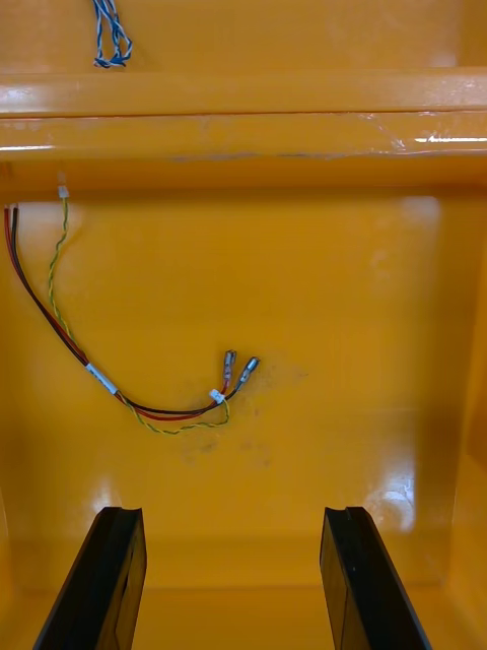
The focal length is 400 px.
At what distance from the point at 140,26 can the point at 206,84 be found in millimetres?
88

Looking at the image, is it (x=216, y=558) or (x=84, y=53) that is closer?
(x=84, y=53)

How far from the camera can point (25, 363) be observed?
24.0cm

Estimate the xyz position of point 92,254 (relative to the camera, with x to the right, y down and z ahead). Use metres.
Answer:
(-0.080, -0.040, 0.227)

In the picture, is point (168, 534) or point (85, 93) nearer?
point (85, 93)

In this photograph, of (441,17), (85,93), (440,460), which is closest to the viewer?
(85,93)

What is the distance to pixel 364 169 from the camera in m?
0.18

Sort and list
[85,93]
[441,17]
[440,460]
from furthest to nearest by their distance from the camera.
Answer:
[440,460]
[441,17]
[85,93]

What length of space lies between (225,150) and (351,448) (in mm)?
192

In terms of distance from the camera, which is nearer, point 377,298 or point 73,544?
point 377,298

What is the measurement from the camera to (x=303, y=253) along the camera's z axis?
228mm

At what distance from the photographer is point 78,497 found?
26.0cm

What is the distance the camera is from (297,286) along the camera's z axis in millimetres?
232

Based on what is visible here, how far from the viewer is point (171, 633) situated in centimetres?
25.1

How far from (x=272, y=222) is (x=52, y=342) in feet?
0.48

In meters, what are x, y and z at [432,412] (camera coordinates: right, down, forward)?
(0.124, 0.055, 0.249)

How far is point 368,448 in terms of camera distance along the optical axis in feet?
0.83

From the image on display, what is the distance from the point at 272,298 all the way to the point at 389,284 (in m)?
0.07

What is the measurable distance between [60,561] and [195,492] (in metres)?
0.11

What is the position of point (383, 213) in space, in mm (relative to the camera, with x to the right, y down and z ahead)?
(83, -62, 224)

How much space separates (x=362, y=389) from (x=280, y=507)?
95mm

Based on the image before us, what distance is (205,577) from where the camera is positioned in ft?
0.90

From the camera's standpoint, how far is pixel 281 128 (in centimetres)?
15.4
